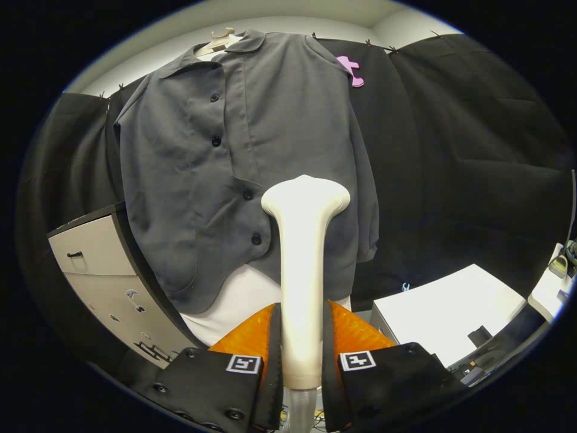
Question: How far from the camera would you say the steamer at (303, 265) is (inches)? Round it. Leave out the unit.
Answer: 5

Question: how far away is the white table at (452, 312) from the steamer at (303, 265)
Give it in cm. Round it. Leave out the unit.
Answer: 59

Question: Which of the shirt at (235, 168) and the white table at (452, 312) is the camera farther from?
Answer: white table

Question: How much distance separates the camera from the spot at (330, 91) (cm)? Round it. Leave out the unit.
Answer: 25

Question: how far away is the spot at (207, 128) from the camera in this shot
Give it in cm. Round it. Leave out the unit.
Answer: 27

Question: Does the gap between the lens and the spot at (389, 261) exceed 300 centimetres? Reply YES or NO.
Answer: NO

